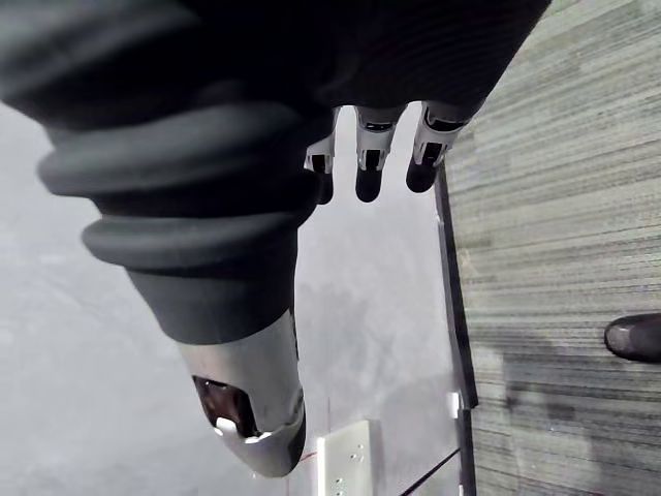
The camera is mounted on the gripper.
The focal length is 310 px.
How far off is pixel (452,175) from pixel (469,257)? Report lengths in cm. -> 19.1 centimetres.
I want to know how far pixel (420,433) is from the camera. Report lengths in cm. -> 45.8 centimetres.
Looking at this photo, what's the depth of pixel (452,175)? Report lengths in cm. -> 69.4 centimetres.
Tell me which of pixel (585,346) and pixel (461,285) sits nearer to the lens. -> Pixel (585,346).
